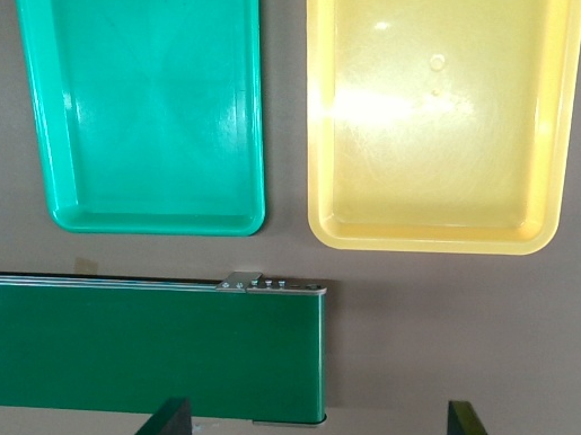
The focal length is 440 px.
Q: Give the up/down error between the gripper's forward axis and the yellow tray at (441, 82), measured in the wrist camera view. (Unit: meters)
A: 0.203 m up
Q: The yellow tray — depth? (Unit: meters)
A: 0.455 m
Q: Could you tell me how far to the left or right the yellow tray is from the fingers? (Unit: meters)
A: 0.107 m right
